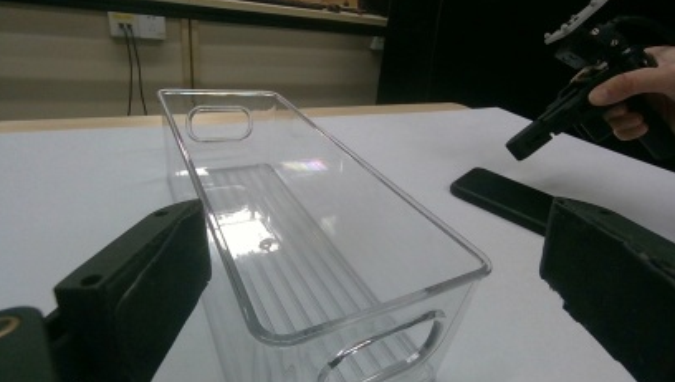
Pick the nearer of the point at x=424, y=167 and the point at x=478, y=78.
point at x=424, y=167

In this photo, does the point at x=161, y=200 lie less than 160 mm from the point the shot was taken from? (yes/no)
no

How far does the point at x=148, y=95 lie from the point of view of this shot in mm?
1402

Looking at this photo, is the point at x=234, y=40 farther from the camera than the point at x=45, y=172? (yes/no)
yes

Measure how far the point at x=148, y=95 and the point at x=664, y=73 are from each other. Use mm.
1528

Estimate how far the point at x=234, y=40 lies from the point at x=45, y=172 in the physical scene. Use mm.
1362

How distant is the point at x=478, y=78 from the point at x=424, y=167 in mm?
1133

